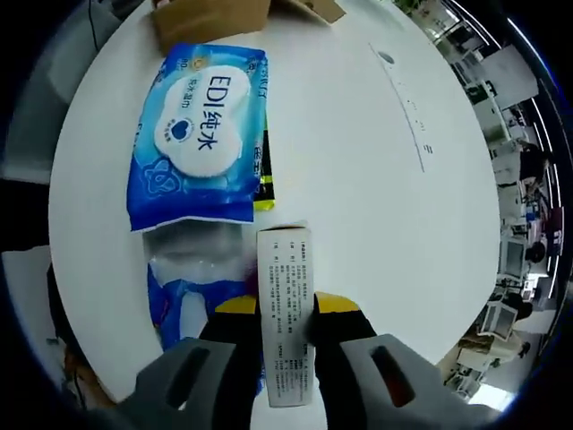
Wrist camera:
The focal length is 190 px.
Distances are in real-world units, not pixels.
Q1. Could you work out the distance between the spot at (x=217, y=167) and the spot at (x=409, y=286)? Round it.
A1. 27 cm

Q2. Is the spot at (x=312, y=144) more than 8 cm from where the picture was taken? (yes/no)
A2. yes

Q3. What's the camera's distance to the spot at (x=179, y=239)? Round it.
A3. 15 cm

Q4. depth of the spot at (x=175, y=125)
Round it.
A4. 12 cm

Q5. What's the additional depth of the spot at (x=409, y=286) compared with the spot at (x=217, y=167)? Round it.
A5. 8 cm

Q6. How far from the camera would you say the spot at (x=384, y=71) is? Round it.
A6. 24 cm

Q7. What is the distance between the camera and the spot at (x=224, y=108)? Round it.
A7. 13 cm

